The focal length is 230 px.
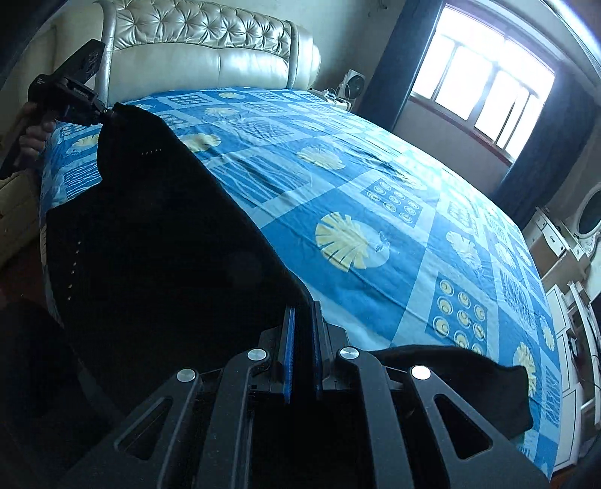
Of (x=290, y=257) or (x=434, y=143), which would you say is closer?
(x=290, y=257)

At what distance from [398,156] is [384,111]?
207.8cm

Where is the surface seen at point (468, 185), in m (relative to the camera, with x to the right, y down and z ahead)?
(0.971, -0.396, 1.068)

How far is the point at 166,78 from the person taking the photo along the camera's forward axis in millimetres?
668

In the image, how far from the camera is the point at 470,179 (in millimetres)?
2217

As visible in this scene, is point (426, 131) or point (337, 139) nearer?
point (337, 139)

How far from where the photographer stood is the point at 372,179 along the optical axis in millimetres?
559

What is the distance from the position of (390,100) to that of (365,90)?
0.338 m

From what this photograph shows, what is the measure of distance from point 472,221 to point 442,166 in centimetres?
68.4

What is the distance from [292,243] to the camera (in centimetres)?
30.5

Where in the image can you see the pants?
[150,244]

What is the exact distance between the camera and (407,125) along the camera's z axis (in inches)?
93.00

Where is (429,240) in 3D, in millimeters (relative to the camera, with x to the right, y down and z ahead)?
(265, -25, 435)

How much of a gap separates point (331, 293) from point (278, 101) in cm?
109.7

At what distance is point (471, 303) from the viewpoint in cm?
33.3

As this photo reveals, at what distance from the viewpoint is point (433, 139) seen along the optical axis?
2270mm

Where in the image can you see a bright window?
(484, 86)

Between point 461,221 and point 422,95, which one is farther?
point 422,95

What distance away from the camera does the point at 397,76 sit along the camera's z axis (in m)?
1.992

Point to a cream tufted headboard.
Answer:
[210,49]
